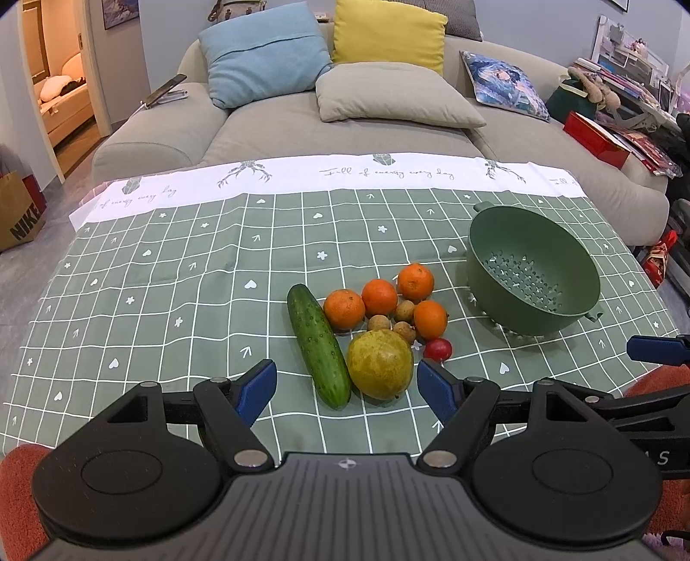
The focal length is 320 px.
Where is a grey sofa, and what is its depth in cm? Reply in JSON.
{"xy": [346, 126], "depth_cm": 73.5}
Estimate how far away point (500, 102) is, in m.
0.930
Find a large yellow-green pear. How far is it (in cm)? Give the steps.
Position in the image: (380, 364)
Opposite edges: (370, 330), (393, 399)
Apparent size = √((393 − 370)² + (399 − 330)²) = 73 px
Actual size ≈ 6.8 cm
Depth = focal length × actual size / apparent size = 320 × 6.8 / 73 = 29.8 cm
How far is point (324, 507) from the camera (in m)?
0.045
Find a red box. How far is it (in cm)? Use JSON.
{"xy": [597, 140], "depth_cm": 79.6}
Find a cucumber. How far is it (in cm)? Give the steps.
Position in the image: (318, 345)
Opposite edges: (301, 353), (337, 339)
Apparent size = √((337 − 301)² + (353 − 339)²) = 39 px
Actual size ≈ 3.9 cm
Depth = focal length × actual size / apparent size = 320 × 3.9 / 39 = 32.0 cm
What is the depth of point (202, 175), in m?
0.595
